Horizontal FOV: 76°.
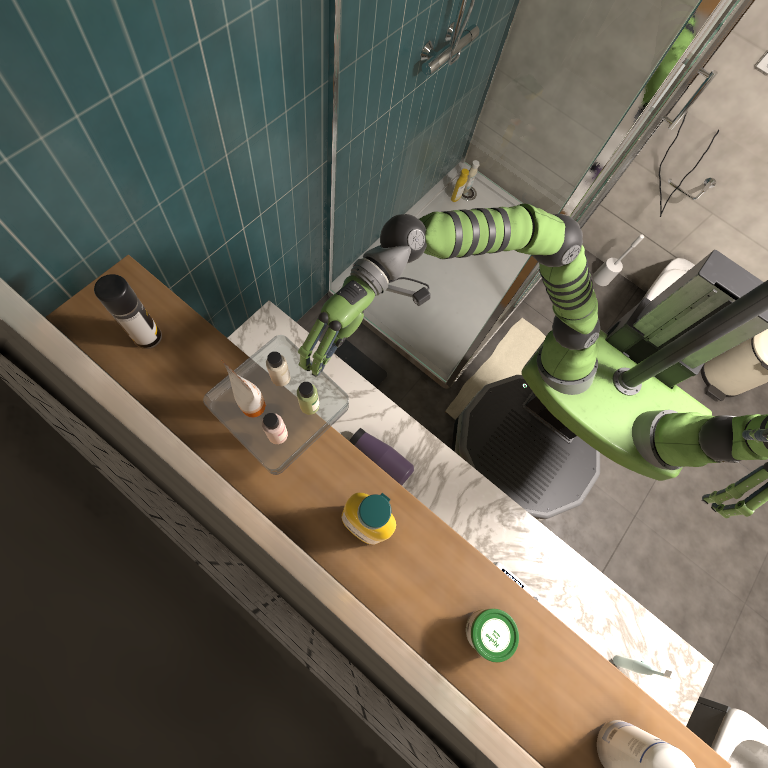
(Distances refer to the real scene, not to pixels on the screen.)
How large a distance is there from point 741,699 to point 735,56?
2568 millimetres

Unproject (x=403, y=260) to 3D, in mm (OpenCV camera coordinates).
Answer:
(31, -194, 772)

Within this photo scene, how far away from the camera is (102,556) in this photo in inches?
15.09

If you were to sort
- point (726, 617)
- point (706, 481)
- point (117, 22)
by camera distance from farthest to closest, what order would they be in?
point (706, 481) > point (726, 617) > point (117, 22)

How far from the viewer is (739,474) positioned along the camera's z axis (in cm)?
246.4

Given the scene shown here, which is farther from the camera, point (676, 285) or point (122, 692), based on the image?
point (676, 285)

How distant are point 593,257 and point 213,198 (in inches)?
88.27

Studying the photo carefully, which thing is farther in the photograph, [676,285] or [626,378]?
[626,378]

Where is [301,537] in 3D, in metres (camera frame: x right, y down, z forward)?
(-0.130, 0.243, 0.779)

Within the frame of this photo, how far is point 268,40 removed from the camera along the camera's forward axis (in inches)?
45.54

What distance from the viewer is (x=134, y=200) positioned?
3.767 ft

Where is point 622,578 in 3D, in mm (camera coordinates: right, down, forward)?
(1075, 876, 2218)

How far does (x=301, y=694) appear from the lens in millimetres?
493

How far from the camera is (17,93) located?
809 millimetres

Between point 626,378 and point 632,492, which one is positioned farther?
point 632,492

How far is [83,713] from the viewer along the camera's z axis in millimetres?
198

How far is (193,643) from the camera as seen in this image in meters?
0.373

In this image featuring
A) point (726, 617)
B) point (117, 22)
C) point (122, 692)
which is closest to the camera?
point (122, 692)

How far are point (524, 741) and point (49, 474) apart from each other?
2.374 feet

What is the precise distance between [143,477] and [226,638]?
25.74 inches

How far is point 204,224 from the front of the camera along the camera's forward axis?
1407 mm

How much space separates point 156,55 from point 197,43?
0.331ft

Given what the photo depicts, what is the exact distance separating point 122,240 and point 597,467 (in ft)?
6.351
